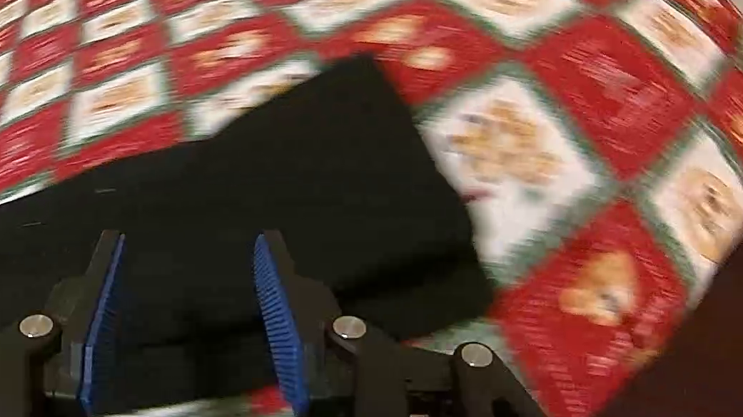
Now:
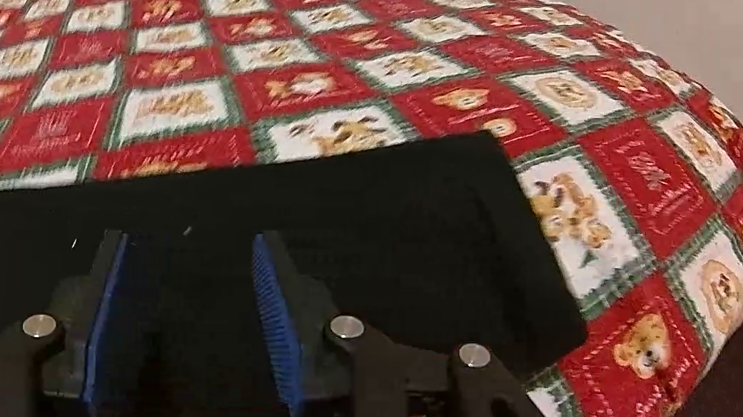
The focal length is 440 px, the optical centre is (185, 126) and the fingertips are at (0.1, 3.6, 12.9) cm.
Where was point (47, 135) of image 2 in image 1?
[14, 154]
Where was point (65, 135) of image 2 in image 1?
[28, 150]
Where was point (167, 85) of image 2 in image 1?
[114, 76]
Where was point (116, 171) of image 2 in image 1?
[71, 177]
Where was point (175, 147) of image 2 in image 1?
[117, 143]
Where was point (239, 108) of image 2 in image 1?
[175, 87]
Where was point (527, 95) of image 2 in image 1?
[463, 11]
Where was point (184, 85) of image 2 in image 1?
[129, 72]
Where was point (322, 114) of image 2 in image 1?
[247, 78]
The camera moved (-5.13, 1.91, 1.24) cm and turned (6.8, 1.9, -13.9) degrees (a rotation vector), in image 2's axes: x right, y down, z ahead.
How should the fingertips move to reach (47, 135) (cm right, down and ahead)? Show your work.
Match in image 1: (14, 154)
Lens distortion: too large to triangulate
Depth ≈ 30.9 cm
Right of the camera ≈ -10.1 cm
Down from the camera ≈ 0.7 cm
Offset = (right, down, depth) − fingertips = (-10.1, 0.7, 30.9) − (0.1, 3.6, 12.9) = (-10.2, -2.9, 18.0) cm
Would the fingertips close on that exact spot? no
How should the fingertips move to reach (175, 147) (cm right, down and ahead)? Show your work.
Match in image 1: (117, 143)
Lens distortion: small
Corrected for the turn = (117, 143) rotated by (-6.8, -1.9, 13.9) degrees = (93, 177)
Shift in x = 93 − 175 = -82 px
Pixels from centre = 93 − 185 = -92 px
Depth = (focal length × move right − pixels from centre × move ahead) ÷ shift = (440 × (-5.13) − (-92) × 1.24) ÷ (-82) = (-2257.2 − (-114.08)) ÷ (-82) = -2143.12 ÷ (-82) = 26.1 cm
Right of the camera = (x − centre x) × depth ÷ focal length = (175 − 185) × 26.1 ÷ 440 = -0.6 cm
Down from the camera = (y − centre y) × depth ÷ focal length = (147 − 126) × 26.1 ÷ 440 = 1.2 cm
Offset = (right, down, depth) − fingertips = (-0.6, 1.2, 26.1) − (0.1, 3.6, 12.9) = (-0.7, -2.4, 13.2) cm
Would the fingertips close on that exact spot? no
